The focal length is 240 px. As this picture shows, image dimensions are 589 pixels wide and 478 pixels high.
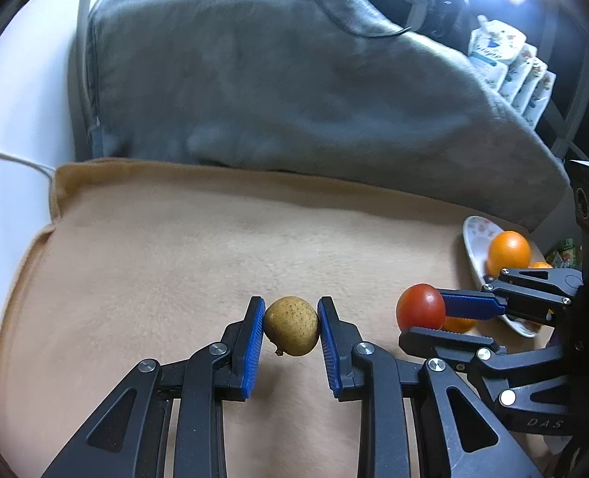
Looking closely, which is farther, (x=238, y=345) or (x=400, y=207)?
(x=400, y=207)

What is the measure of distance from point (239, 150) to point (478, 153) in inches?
10.66

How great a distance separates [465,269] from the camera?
0.222 metres

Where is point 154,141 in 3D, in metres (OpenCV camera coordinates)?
(-0.138, -0.096, 0.192)

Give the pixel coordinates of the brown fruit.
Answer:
(292, 326)

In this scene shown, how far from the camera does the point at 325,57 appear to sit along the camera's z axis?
0.146m

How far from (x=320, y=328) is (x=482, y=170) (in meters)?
0.297

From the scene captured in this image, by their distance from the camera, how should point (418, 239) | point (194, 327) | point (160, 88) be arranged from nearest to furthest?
point (194, 327)
point (160, 88)
point (418, 239)

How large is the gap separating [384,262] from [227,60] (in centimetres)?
22.0

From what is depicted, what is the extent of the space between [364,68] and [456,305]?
0.624ft

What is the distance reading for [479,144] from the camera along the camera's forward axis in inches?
7.79

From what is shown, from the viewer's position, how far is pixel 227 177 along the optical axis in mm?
215

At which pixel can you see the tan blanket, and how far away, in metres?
[179,256], 0.162 metres

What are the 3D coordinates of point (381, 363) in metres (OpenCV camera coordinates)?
(0.029, 0.041, 0.067)

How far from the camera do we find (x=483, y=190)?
261 millimetres

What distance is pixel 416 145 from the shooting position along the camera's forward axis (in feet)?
0.645

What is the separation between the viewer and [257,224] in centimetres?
19.8

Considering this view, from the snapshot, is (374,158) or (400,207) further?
(400,207)

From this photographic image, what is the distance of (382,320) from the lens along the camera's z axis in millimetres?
166
